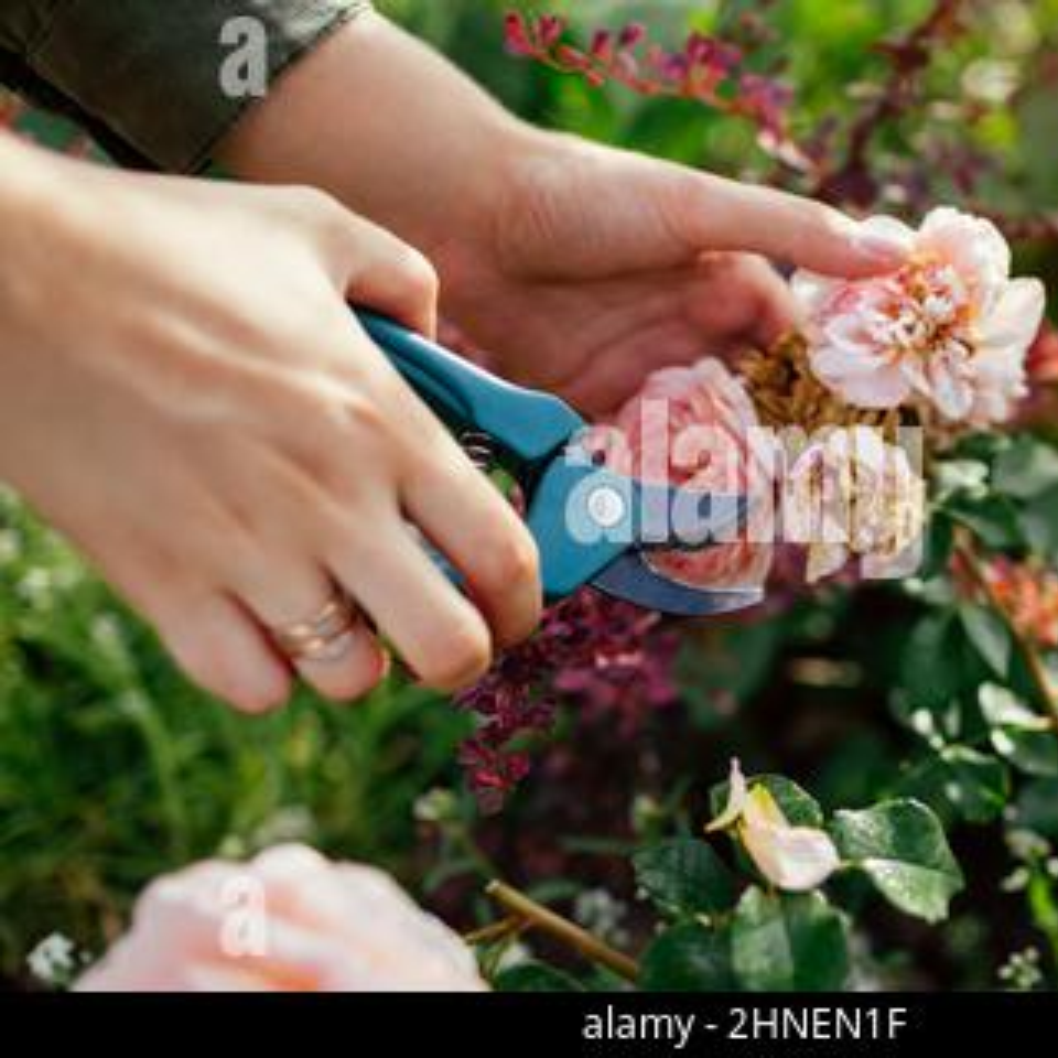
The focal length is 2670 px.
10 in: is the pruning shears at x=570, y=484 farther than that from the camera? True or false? true
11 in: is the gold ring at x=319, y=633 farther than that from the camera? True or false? true
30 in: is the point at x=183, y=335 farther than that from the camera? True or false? false
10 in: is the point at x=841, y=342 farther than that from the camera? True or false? true
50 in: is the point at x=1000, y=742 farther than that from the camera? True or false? false
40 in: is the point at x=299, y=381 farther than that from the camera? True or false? false
